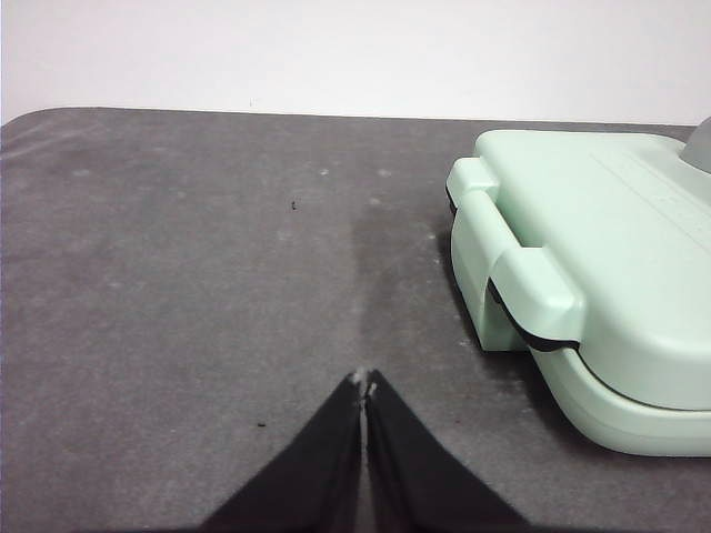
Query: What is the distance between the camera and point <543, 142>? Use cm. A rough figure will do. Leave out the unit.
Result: 37
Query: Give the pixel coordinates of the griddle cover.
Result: <600, 254>
